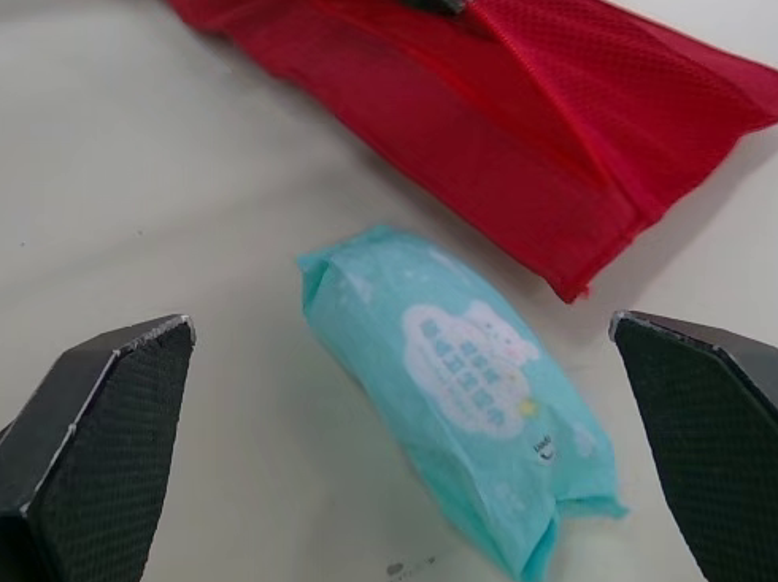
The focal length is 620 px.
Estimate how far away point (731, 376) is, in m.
0.072
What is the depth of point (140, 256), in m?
0.185
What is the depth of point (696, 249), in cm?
20.4
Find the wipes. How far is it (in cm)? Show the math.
Pixel: (464, 379)
Edge pixels: (355, 237), (561, 522)
Size in the image = sqrt((561 - 355)^2 + (522 - 237)^2) = 352 px
Real size ≈ 9.2 cm
Distance = focal length * real size / size in the image = 620 * 9.2 / 352 = 16.2 cm
